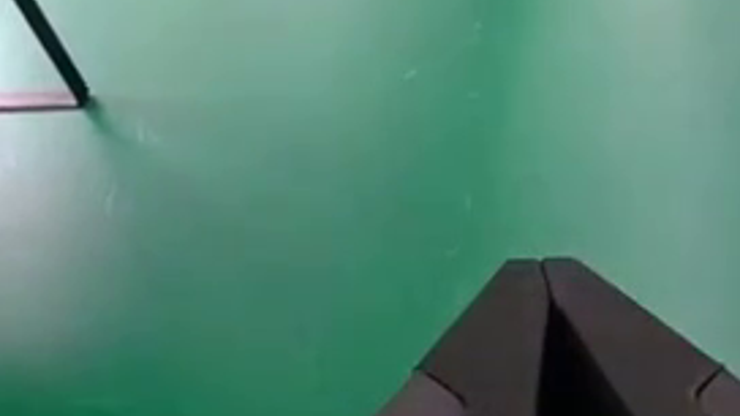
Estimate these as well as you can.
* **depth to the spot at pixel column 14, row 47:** 20 inches.
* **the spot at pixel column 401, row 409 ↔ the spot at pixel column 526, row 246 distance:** 10 inches.
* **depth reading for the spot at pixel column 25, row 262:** 15 inches.
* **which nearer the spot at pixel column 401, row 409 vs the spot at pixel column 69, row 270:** The spot at pixel column 401, row 409.
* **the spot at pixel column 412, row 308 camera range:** 12 inches.
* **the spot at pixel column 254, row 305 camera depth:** 13 inches.
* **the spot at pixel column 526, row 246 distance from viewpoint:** 12 inches.
